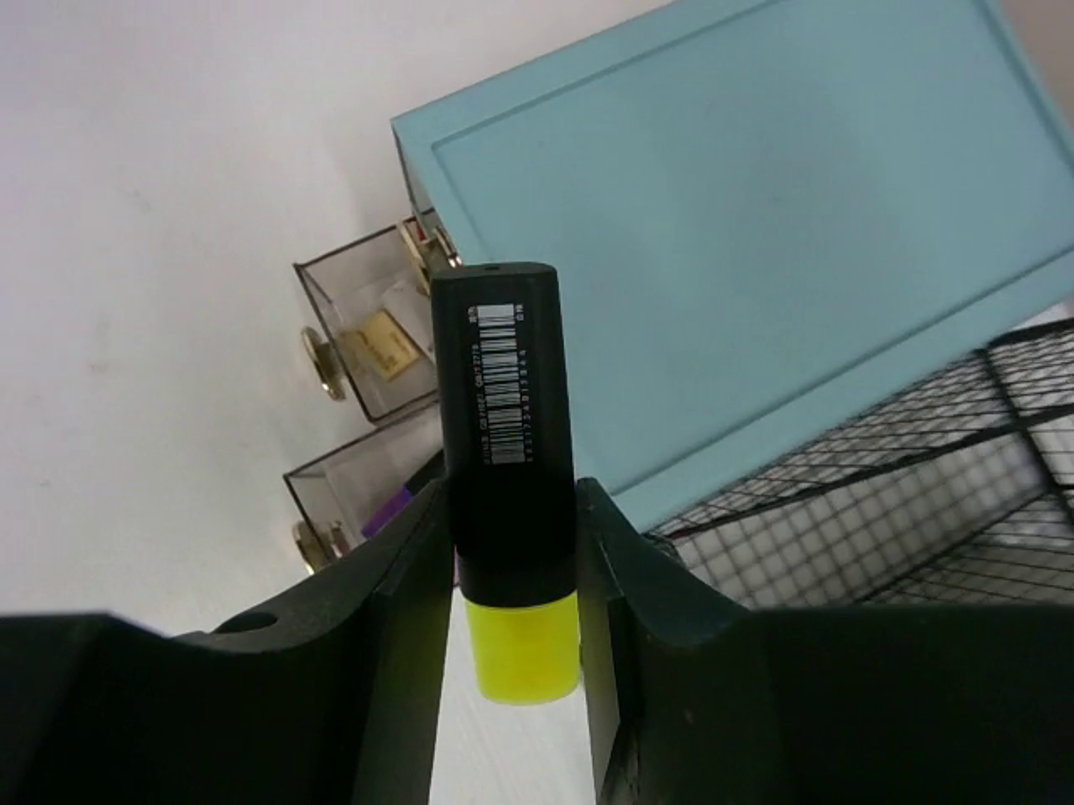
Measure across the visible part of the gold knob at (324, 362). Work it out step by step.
Physical size ~ 3.7 cm
Endpoints: (309, 327), (341, 399)
Size in the image = sqrt((341 - 309)**2 + (399 - 327)**2) = 79 px
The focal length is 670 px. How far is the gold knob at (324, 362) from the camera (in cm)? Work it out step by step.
Depth = focal length * physical size / size in the image = 670 * 3.7 / 79 = 31.4 cm
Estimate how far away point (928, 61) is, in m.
0.24
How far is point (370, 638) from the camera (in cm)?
6.9
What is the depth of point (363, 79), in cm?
37.5
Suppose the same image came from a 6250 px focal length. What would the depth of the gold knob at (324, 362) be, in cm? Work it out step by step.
Depth = focal length * physical size / size in the image = 6250 * 3.7 / 79 = 292.7 cm
